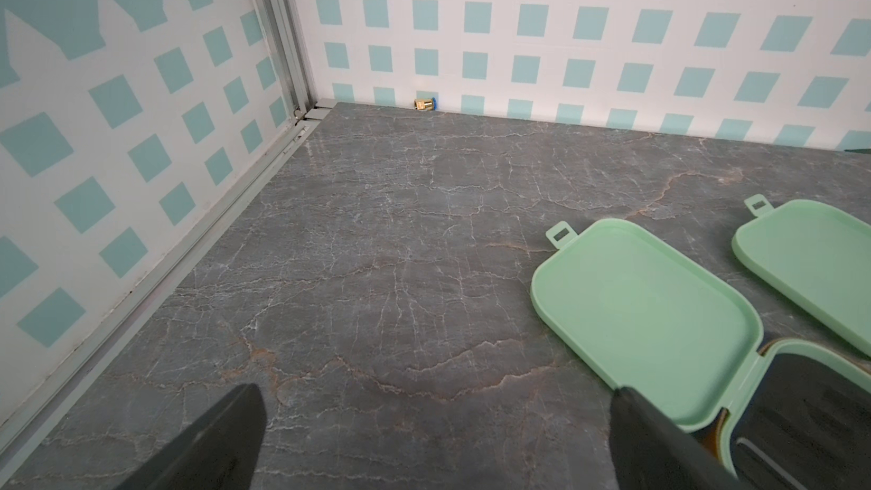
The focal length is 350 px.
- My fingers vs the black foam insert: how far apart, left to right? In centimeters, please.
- Roughly 19.0 cm to the right.
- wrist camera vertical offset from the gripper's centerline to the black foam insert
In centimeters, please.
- Jog 8.7 cm down.
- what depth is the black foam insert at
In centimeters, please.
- Roughly 17.0 cm.
